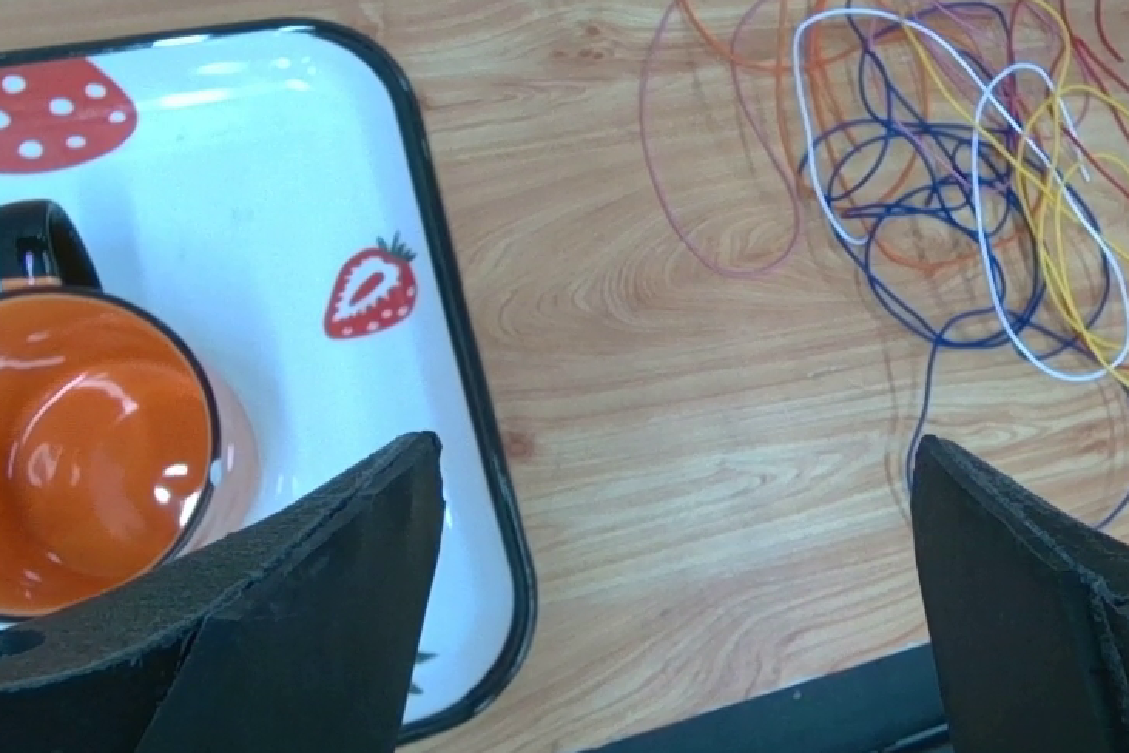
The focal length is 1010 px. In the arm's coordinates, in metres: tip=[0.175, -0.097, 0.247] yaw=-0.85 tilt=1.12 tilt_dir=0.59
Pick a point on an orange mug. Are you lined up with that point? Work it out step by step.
Orange mug: at (39, 452)
Where the gripper would land if lowered vertically: (527, 523)
Offset right in the image ≈ -0.161 m
Offset up in the image ≈ 0.019 m
Image right, in the arm's axes = (cos(yaw), sin(yaw)) = (cos(-0.85), sin(-0.85)) = (0.660, -0.751)
Image up, in the arm's axes = (-sin(yaw), cos(yaw)) = (0.751, 0.660)
Move = offset right × image right + offset up × image up = -0.161 × (0.660, -0.751) + 0.019 × (0.751, 0.660) = (-0.092, 0.133) m
Goal = tip + move = (0.175, -0.097) + (-0.092, 0.133) = (0.083, 0.036) m
Distance to move = √((-0.092)² + 0.133²) = 0.162 m
Lined up (within 0.02 m)? 0.162 ≥ 0.02, so no
